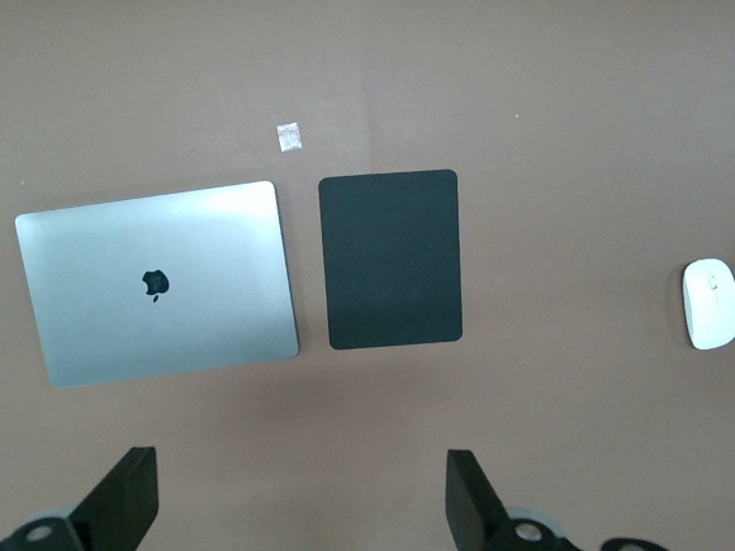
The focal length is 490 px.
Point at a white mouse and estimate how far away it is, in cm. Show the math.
Pixel: (707, 276)
Endpoints: (709, 259), (709, 348)
Size in the image = 348 - 259 = 89 px
Physical size ≈ 11.1 cm
Distance from the camera = focal length * physical size / size in the image = 490 * 11.1 / 89 = 61.1 cm
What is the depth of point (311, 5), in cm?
54.2
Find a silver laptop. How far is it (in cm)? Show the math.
Pixel: (156, 285)
Endpoints: (32, 302), (286, 268)
Size in the image = sqrt((286 - 32)^2 + (302 - 268)^2) = 256 px
Physical size ≈ 30.2 cm
Distance from the camera = focal length * physical size / size in the image = 490 * 30.2 / 256 = 57.8 cm
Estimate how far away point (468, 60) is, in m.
0.554
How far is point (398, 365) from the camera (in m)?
0.606
